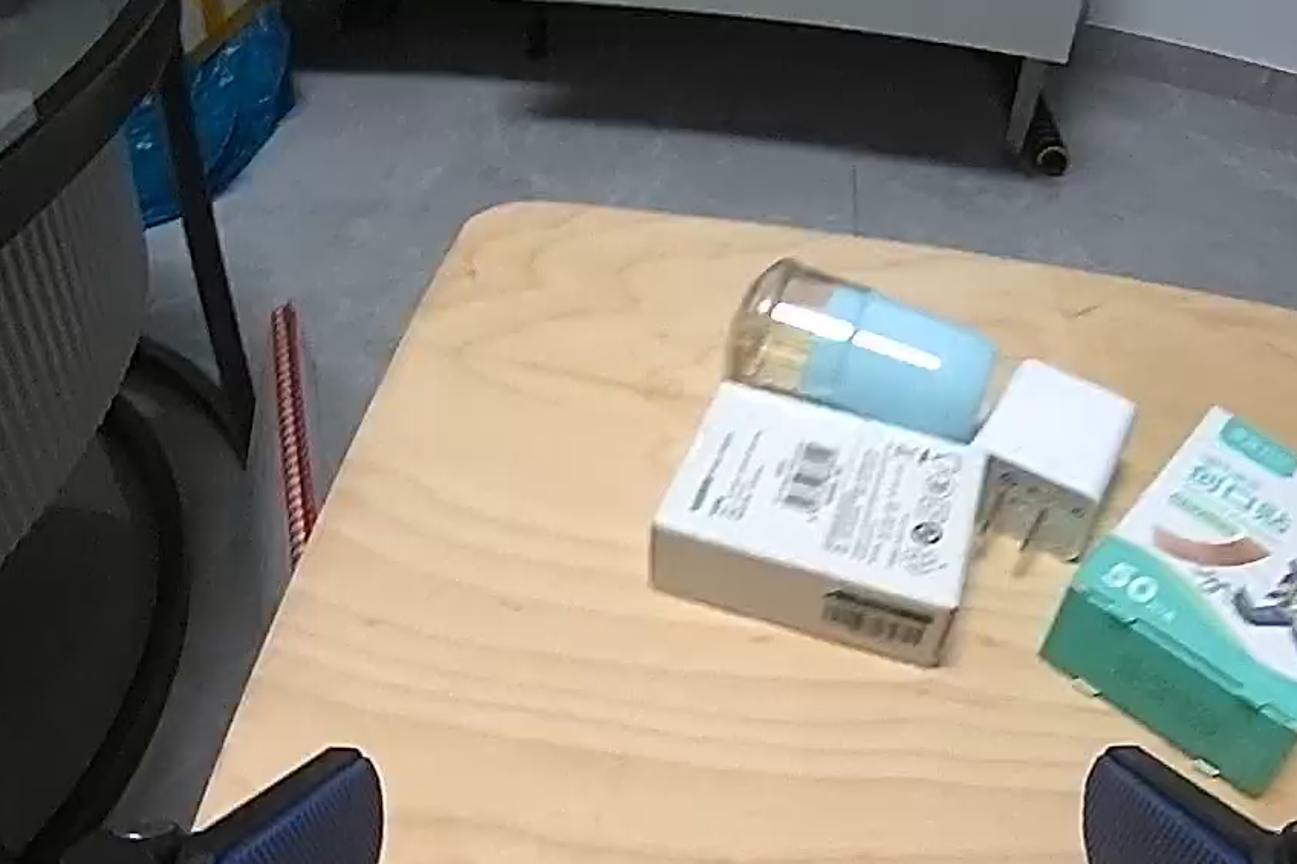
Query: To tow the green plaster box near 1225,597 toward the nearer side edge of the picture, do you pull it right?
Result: yes
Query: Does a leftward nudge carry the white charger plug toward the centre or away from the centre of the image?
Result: toward the centre
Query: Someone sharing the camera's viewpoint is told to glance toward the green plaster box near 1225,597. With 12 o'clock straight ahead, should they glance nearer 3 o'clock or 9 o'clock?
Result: 3 o'clock
